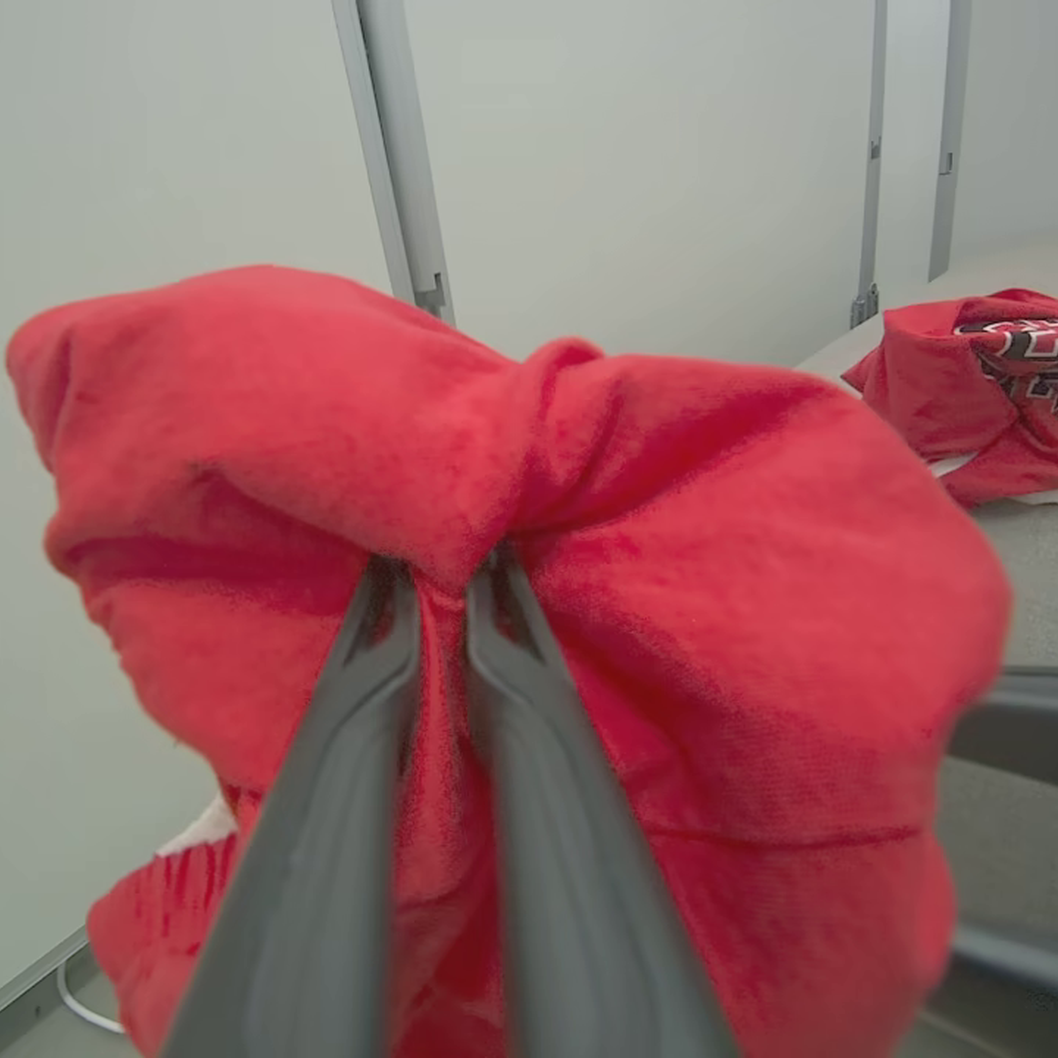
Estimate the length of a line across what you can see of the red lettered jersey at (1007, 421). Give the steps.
Real span ≈ 12.2 cm
Edge pixels: (988, 295), (1020, 501)
Span in pixels = √((1020 - 988)² + (501 - 295)²) = 208 px
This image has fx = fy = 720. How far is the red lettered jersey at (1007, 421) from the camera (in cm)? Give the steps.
Depth = focal length × real span / span in pixels = 720 × 12.2 / 208 = 42.2 cm
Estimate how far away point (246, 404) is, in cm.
10.0
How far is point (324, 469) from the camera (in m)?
0.093
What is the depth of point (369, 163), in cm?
65.8
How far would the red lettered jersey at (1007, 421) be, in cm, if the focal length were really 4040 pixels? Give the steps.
Depth = focal length × real span / span in pixels = 4040 × 12.2 / 208 = 237.0 cm
